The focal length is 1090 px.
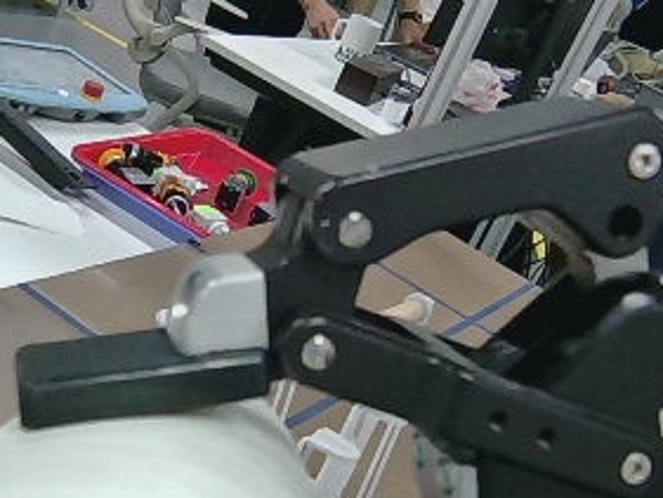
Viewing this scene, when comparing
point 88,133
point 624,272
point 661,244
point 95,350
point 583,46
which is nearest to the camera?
point 95,350

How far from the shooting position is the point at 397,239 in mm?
168

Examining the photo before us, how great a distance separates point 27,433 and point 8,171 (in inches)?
45.05

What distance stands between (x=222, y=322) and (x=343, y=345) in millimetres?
19

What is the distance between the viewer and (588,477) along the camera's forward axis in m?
0.181

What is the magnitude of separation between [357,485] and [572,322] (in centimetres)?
64.6

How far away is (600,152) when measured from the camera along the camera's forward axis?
17.6 cm

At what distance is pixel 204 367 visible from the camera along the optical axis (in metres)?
0.163

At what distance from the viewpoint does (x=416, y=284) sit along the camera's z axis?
4.085 feet

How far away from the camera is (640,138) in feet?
0.583

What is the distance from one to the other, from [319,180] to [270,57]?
2.191 meters

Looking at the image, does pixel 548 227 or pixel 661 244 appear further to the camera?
pixel 661 244

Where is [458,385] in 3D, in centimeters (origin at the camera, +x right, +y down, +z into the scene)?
(2.0, 2.1, 17.1)

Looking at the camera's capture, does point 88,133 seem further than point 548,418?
Yes

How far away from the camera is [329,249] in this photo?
0.539 feet

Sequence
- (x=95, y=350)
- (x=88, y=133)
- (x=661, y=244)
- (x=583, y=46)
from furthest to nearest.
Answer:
(x=583, y=46)
(x=88, y=133)
(x=661, y=244)
(x=95, y=350)

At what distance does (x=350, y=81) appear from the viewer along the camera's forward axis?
226.5 cm

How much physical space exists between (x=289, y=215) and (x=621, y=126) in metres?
0.054

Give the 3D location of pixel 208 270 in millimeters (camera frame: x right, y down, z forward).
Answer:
(-19, 3, 170)

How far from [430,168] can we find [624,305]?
0.139 ft

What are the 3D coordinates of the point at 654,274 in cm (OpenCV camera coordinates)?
(5.4, 0.4, 18.8)

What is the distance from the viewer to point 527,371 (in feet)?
0.614
